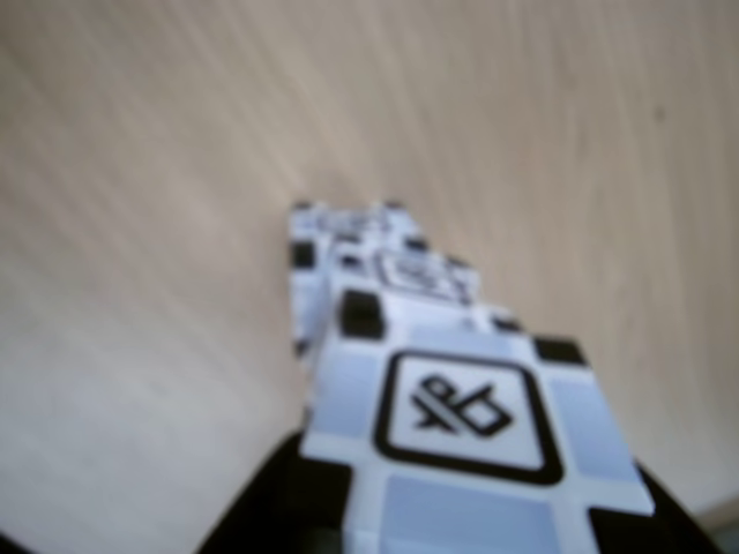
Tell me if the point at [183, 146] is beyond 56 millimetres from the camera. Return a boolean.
true
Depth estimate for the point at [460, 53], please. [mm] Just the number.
131
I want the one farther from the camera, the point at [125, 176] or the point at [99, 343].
point at [99, 343]
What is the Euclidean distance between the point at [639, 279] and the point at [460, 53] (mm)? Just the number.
200
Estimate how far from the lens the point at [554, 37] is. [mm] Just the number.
133
